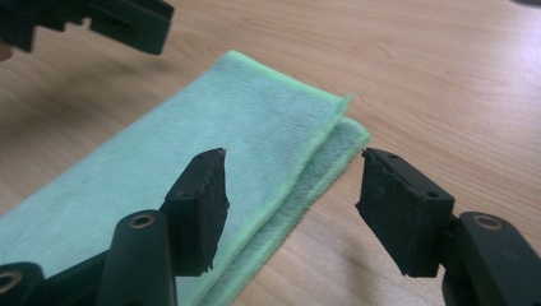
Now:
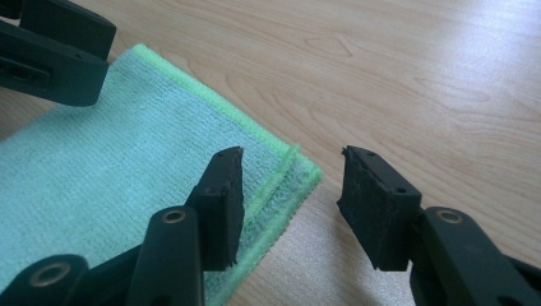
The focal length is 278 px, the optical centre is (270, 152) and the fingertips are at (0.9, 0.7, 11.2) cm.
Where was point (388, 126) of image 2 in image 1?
[423, 105]
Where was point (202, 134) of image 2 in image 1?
[281, 105]
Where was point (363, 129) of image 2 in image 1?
[403, 107]
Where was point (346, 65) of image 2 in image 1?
[388, 64]
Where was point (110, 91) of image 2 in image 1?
[212, 83]
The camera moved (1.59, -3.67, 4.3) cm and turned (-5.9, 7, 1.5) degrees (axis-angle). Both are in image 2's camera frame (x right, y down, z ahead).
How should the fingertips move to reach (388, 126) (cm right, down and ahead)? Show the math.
Same point in image 1: (423, 105)
Lens distortion: small
Without the rotation = (423, 105) rotated by (5.9, -7, -1.5) degrees = (383, 75)
Parallax in y = 75 − 126 = -51 px
Pixels from centre = 75 − 152 = -77 px
Depth = (focal length × move down − pixels from centre × move ahead) / parallax = (278 × (-3.67) − (-77) × 4.3) / (-51) = (-1020.26 − (-331.1)) / (-51) = -689.16 / (-51) = 13.5 cm
Right of the camera = (x − centre x) × depth / focal length = (388 − 270) × 13.5 / 278 = 5.7 cm
Down from the camera = (y − centre y) × depth / focal length = (126 − 152) × 13.5 / 278 = -1.3 cm
Offset = (right, down, depth) − fingertips = (5.7, -1.3, 13.5) − (0.9, 0.7, 11.2) = (4.8, -2.0, 2.3) cm
Between the fingers? no
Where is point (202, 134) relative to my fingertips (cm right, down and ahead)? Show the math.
Same point in image 1: (281, 105)
Lens distortion: small
Without the rotation = (281, 105) rotated by (5.9, -7, -1.5) degrees = (245, 75)
Parallax in y = 75 − 134 = -59 px
Pixels from centre = 75 − 152 = -77 px
Depth = (focal length × move down − pixels from centre × move ahead) / parallax = (278 × (-3.67) − (-77) × 4.3) / (-59) = (-1020.26 − (-331.1)) / (-59) = -689.16 / (-59) = 11.7 cm
Right of the camera = (x − centre x) × depth / focal length = (202 − 270) × 11.7 / 278 = -2.9 cm
Down from the camera = (y − centre y) × depth / focal length = (134 − 152) × 11.7 / 278 = -0.8 cm
Offset = (right, down, depth) − fingertips = (-2.9, -0.8, 11.7) − (0.9, 0.7, 11.2) = (-3.8, -1.5, 0.5) cm
Between the fingers? maybe
